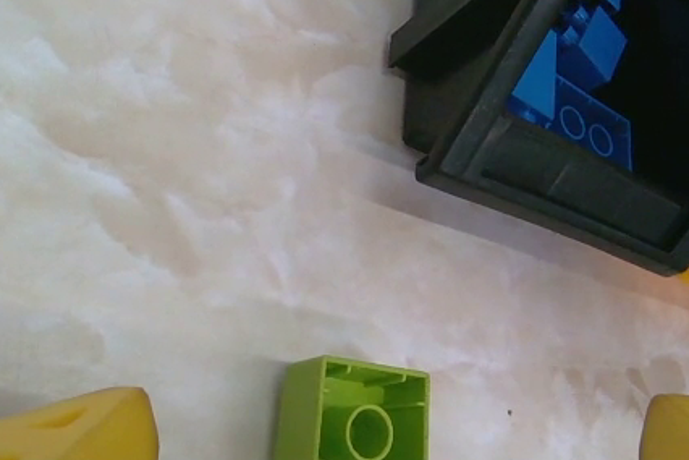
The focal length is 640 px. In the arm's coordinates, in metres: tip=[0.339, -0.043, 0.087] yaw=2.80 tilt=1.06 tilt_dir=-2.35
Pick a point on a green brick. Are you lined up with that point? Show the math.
Green brick: at (351, 431)
Spot straight below the gripper: (205, 449)
Gap right in the picture: about 0.031 m
Gap up in the picture: about 0.006 m
Picture right, in the arm's axes = (cos(yaw), sin(yaw)) = (cos(2.80), sin(2.80)) = (-0.942, 0.335)
Picture up, in the arm's axes = (-sin(yaw), cos(yaw)) = (-0.335, -0.942)
Move = gap right * picture right + gap up * picture up = 0.031 * (-0.942, 0.335) + 0.006 * (-0.335, -0.942) = (-0.031, 0.005) m
Goal = tip + move = (0.339, -0.043) + (-0.031, 0.005) = (0.308, -0.038) m
Distance to move = sqrt((-0.031)^2 + 0.005^2) = 0.031 m
Lined up (within 0.02 m)? 0.031 >= 0.02, so no
